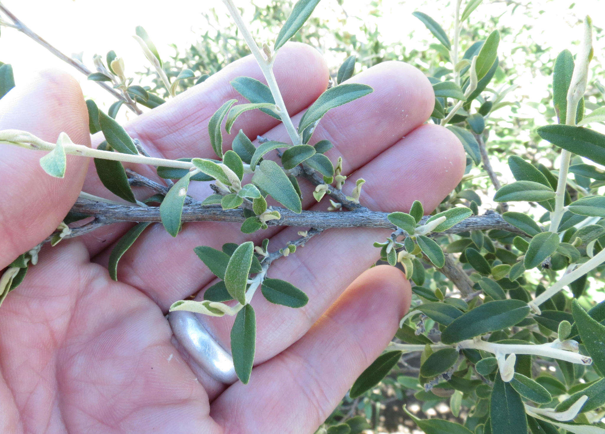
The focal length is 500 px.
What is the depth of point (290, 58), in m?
0.121
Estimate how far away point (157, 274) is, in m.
0.120
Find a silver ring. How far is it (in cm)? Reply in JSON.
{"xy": [202, 346], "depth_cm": 11.7}
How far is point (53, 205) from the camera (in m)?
0.096
